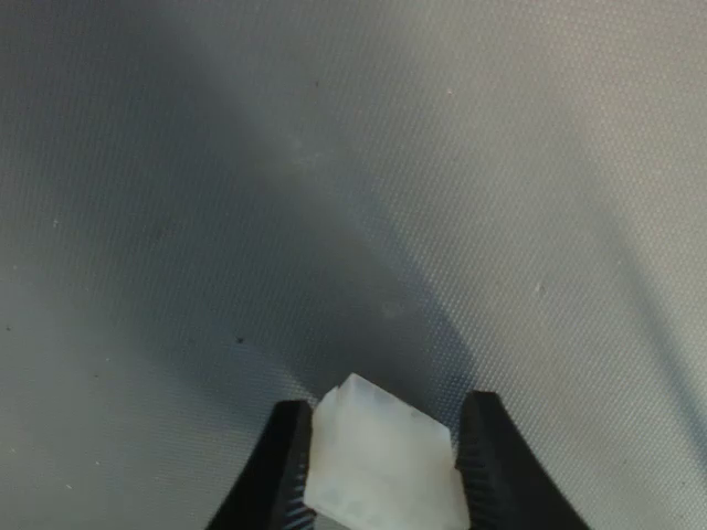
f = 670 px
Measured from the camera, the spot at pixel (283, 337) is 4.8 inches away.
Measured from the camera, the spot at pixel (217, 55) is 4.0 inches away.
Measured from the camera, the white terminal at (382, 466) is 4.3 inches away.
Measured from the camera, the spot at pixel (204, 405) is 5.1 inches away.
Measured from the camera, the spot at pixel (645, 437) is 5.0 inches away.
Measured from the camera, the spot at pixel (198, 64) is 4.0 inches away.
